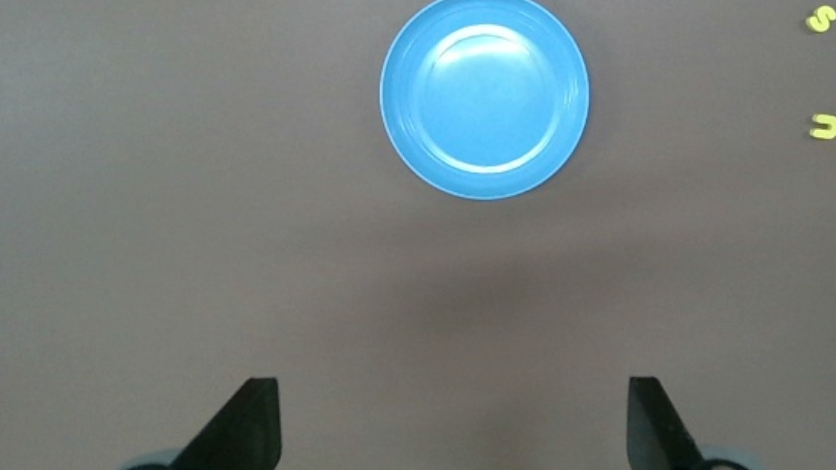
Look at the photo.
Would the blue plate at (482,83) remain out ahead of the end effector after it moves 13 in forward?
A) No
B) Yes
B) Yes
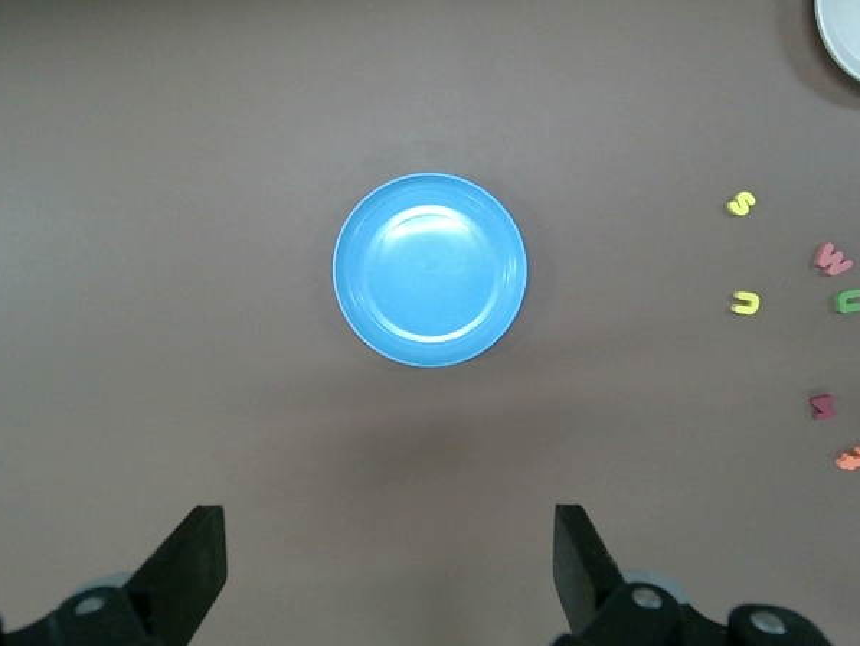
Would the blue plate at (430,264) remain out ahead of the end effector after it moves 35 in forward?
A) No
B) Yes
A) No
